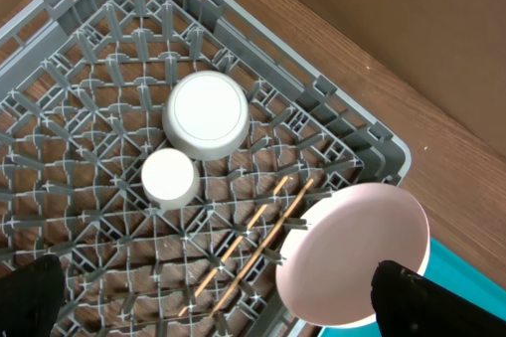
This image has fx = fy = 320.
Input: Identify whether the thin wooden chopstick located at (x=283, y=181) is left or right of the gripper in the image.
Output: right
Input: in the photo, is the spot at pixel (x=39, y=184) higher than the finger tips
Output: yes
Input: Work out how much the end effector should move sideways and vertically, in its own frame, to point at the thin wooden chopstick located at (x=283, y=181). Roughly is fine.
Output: 0.09 m right, then 0.17 m down
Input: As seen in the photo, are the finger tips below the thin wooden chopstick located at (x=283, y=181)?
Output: yes
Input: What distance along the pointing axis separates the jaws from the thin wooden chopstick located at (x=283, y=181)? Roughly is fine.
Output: 0.34 m
